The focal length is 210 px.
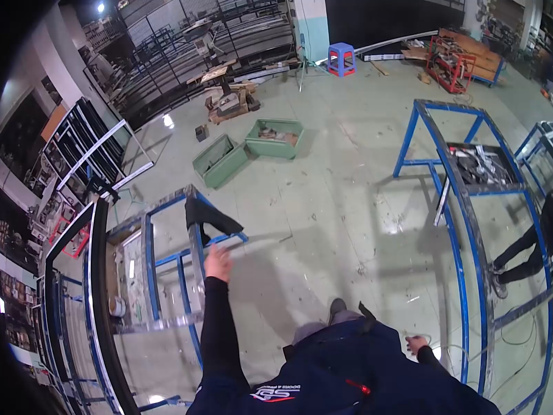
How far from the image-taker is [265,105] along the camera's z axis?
250.0 centimetres

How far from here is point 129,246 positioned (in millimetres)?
1088

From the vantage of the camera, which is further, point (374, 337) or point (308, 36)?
point (308, 36)

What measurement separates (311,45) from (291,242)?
2.850m

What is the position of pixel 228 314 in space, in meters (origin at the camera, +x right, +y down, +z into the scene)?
(-0.133, 0.273, 0.492)

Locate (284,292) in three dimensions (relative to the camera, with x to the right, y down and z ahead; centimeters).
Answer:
(4.1, 61.0, 144.7)

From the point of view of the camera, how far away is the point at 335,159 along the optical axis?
180.7 cm

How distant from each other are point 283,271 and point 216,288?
3.451 ft

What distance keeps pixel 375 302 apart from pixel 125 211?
287.5 centimetres

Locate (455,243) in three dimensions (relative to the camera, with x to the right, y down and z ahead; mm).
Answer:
(1215, 254, 1066)

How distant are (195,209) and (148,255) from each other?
0.354 metres

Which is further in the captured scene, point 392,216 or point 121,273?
point 392,216

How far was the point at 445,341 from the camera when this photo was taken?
930 mm

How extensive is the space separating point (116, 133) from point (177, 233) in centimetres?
287.6

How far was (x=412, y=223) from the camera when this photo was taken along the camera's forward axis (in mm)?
1389

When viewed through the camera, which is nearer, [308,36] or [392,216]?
[392,216]

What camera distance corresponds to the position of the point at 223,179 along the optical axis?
203.3 centimetres

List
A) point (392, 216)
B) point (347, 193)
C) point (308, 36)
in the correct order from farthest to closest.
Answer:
point (308, 36)
point (347, 193)
point (392, 216)

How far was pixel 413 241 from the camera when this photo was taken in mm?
1350

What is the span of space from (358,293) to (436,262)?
2.132 feet

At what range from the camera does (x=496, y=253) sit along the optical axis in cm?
98.7

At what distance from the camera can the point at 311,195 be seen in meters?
1.759

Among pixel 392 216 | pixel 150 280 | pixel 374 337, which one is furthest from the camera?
pixel 392 216
